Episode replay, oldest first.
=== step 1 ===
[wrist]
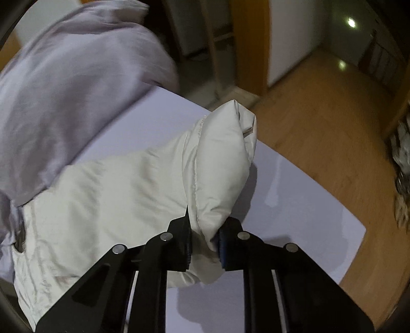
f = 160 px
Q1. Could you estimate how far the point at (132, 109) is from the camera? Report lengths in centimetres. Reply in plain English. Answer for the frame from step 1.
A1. The image puts the point at (132, 109) at a depth of 29.3 cm.

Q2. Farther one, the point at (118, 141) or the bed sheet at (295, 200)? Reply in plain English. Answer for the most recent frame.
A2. Ranking the point at (118, 141) and the bed sheet at (295, 200) by depth, the farther comes out as the point at (118, 141).

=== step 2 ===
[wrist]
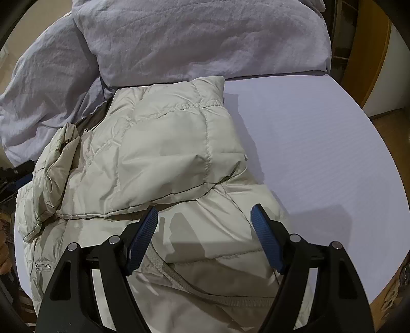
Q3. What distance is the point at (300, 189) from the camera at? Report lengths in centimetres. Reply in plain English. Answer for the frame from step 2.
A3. The point at (300, 189) has a depth from the camera of 15.9 cm.

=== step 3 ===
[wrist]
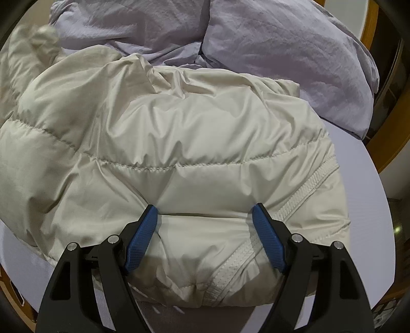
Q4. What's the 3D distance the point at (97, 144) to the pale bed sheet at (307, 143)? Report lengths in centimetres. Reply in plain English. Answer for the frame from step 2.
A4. The direct distance between the point at (97, 144) and the pale bed sheet at (307, 143) works out to 29.8 cm.

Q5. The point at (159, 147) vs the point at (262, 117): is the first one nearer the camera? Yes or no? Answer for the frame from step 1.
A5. yes

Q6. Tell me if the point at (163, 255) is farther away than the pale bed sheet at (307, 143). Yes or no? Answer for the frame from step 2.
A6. no

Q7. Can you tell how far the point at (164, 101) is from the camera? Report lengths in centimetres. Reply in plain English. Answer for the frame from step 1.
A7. The point at (164, 101) lies at roughly 28.4 cm from the camera.

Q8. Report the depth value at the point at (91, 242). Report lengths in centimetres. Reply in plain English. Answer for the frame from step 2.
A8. From where the picture was taken, the point at (91, 242) is about 12.3 cm away.

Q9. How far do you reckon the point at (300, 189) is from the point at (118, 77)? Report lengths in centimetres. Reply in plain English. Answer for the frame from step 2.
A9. The distance of the point at (300, 189) from the point at (118, 77) is about 36.9 cm.

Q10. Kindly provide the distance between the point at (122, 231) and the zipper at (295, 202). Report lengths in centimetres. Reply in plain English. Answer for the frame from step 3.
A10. The vector from the point at (122, 231) to the zipper at (295, 202) has a length of 12.3 cm.

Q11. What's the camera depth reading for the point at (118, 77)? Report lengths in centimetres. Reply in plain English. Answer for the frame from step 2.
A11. The point at (118, 77) appears at a camera distance of 25.1 cm.

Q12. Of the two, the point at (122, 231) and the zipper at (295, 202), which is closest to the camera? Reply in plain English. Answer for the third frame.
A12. Weighing the point at (122, 231) against the zipper at (295, 202) for camera distance, the nearer is the point at (122, 231).

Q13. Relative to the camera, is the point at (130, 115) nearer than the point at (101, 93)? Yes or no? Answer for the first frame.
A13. no

